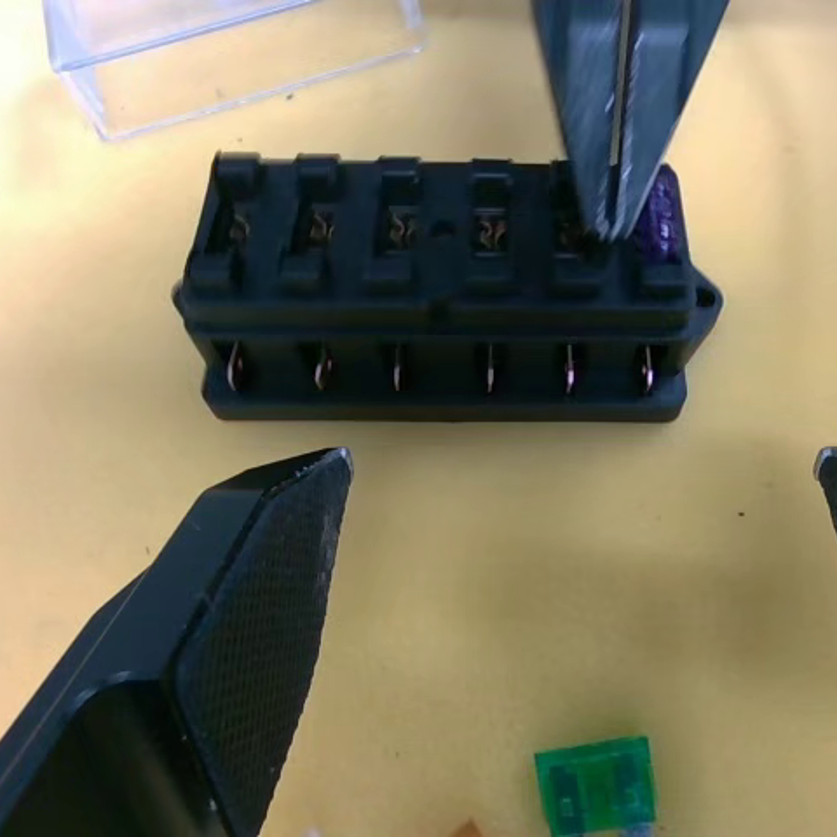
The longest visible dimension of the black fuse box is 9 centimetres.
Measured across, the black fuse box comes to 4 centimetres.
